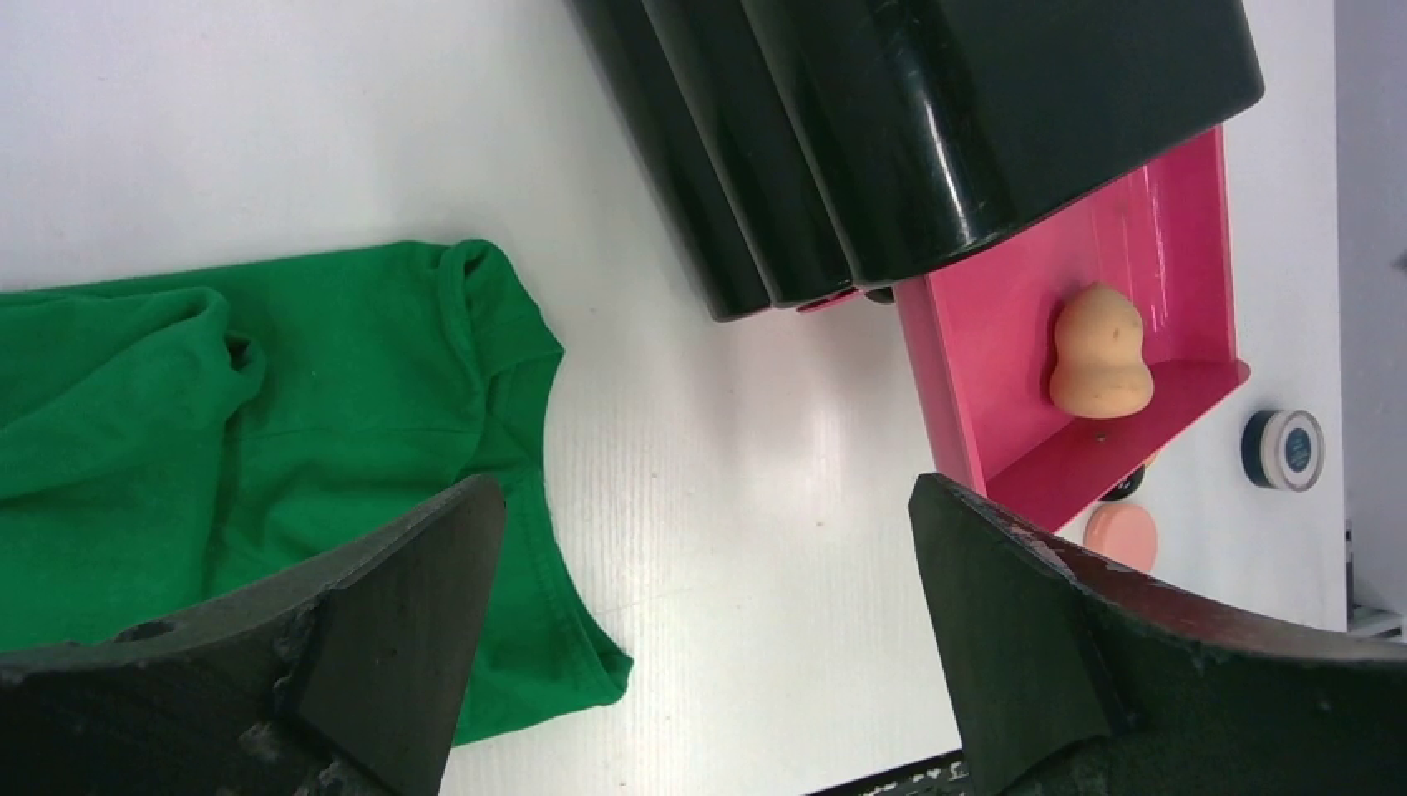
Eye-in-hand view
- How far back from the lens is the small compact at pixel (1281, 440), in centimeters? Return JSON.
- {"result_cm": 54.3}
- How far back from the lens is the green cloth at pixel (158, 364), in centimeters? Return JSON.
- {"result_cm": 22.1}
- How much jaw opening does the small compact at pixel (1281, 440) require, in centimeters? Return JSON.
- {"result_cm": 6.5}
